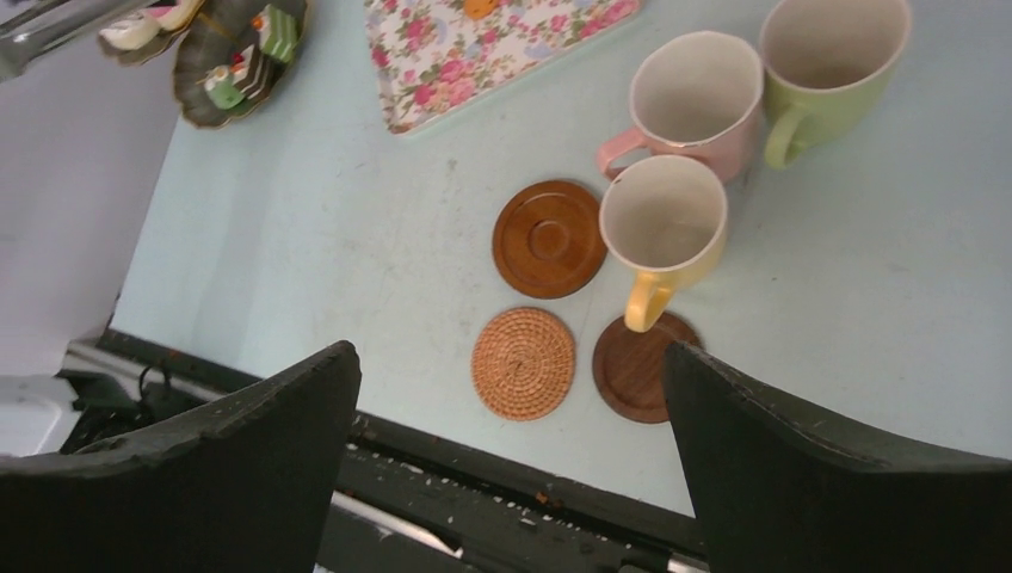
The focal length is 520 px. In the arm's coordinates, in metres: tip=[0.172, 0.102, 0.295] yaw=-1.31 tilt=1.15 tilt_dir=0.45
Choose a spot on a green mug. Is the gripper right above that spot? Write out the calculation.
Green mug: at (831, 41)
Spot straight below the gripper: (660, 384)
Offset right in the image ≈ 0.141 m
Offset up in the image ≈ 0.226 m
Image right, in the arm's axes = (cos(yaw), sin(yaw)) = (cos(-1.31), sin(-1.31)) = (0.258, -0.966)
Image up, in the arm's axes = (-sin(yaw), cos(yaw)) = (0.966, 0.258)
Move = offset right · image right + offset up · image up = 0.141 · (0.258, -0.966) + 0.226 · (0.966, 0.258) = (0.255, -0.078) m
New position = tip + move = (0.172, 0.102) + (0.255, -0.078) = (0.427, 0.024) m
Distance to move = √(0.255² + (-0.078)²) = 0.267 m
Lined up (within 0.02 m)? 0.267 ≥ 0.02, so no
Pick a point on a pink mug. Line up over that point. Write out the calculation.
Pink mug: at (697, 82)
Spot straight below the gripper: (660, 384)
Offset right in the image ≈ 0.053 m
Offset up in the image ≈ 0.207 m
Image right, in the arm's axes = (cos(yaw), sin(yaw)) = (cos(-1.31), sin(-1.31)) = (0.258, -0.966)
Image up, in the arm's axes = (-sin(yaw), cos(yaw)) = (0.966, 0.258)
Move = offset right · image right + offset up · image up = 0.053 · (0.258, -0.966) + 0.207 · (0.966, 0.258) = (0.214, 0.002) m
New position = tip + move = (0.172, 0.102) + (0.214, 0.002) = (0.386, 0.104) m
Distance to move = √(0.214² + 0.002²) = 0.214 m
Already lined up (within 0.02 m)? 0.214 ≥ 0.02, so no
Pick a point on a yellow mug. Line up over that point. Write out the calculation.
Yellow mug: at (665, 199)
Spot straight below the gripper: (660, 384)
Offset right in the image ≈ 0.021 m
Offset up in the image ≈ 0.133 m
Image right, in the arm's axes = (cos(yaw), sin(yaw)) = (cos(-1.31), sin(-1.31)) = (0.258, -0.966)
Image up, in the arm's axes = (-sin(yaw), cos(yaw)) = (0.966, 0.258)
Move = offset right · image right + offset up · image up = 0.021 · (0.258, -0.966) + 0.133 · (0.966, 0.258) = (0.134, 0.014) m
New position = tip + move = (0.172, 0.102) + (0.134, 0.014) = (0.306, 0.116) m
Distance to move = √(0.134² + 0.014²) = 0.135 m
Already lined up (within 0.02 m)? 0.135 ≥ 0.02, so no
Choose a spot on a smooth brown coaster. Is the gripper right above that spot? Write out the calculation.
Smooth brown coaster: at (549, 250)
Spot straight below the gripper: (660, 384)
Offset right in the image ≈ -0.089 m
Offset up in the image ≈ 0.122 m
Image right, in the arm's axes = (cos(yaw), sin(yaw)) = (cos(-1.31), sin(-1.31)) = (0.258, -0.966)
Image up, in the arm's axes = (-sin(yaw), cos(yaw)) = (0.966, 0.258)
Move = offset right · image right + offset up · image up = -0.089 · (0.258, -0.966) + 0.122 · (0.966, 0.258) = (0.095, 0.117) m
New position = tip + move = (0.172, 0.102) + (0.095, 0.117) = (0.267, 0.219) m
Distance to move = √(0.095² + 0.117²) = 0.151 m
Lined up (within 0.02 m)? 0.151 ≥ 0.02, so no
